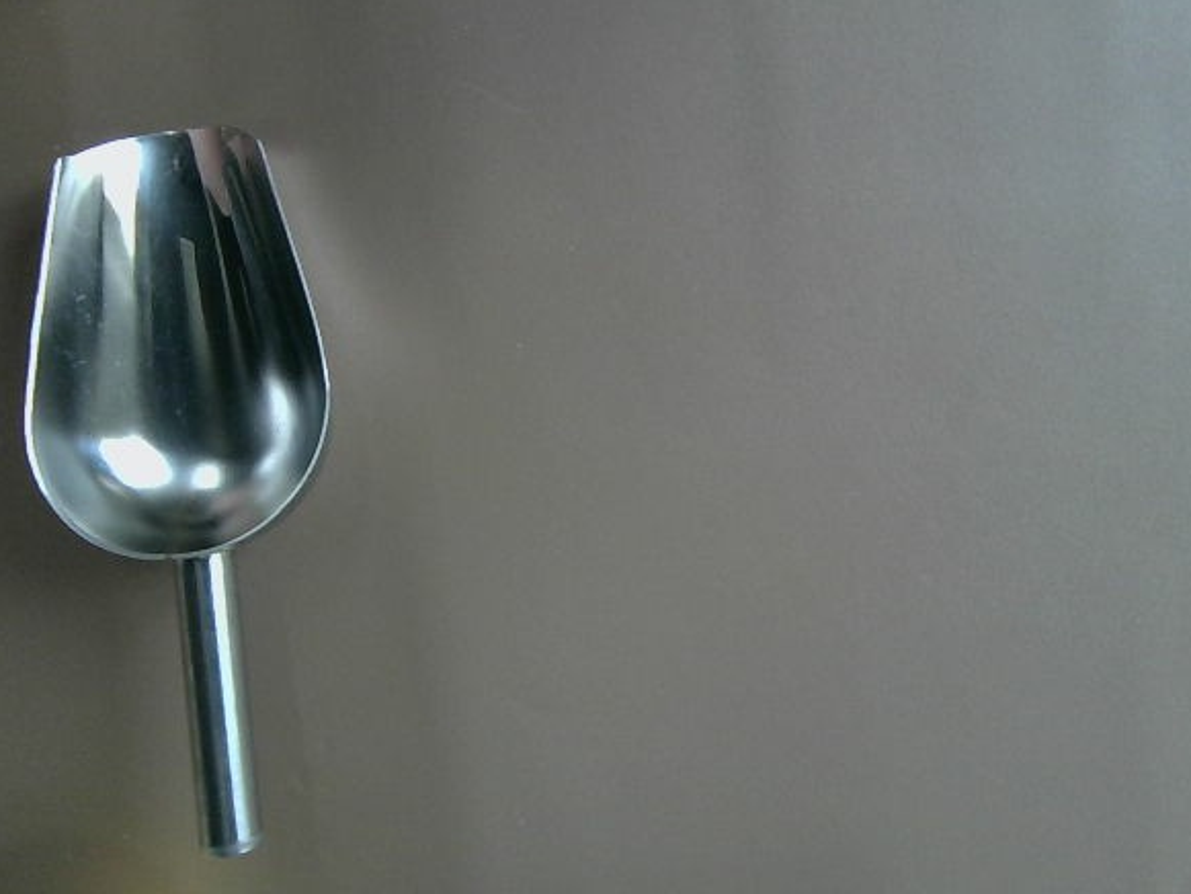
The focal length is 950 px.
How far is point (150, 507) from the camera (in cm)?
30.9
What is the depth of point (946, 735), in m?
0.36
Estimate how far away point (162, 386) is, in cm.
31.9
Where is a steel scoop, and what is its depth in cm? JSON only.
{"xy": [177, 359], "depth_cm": 32.0}
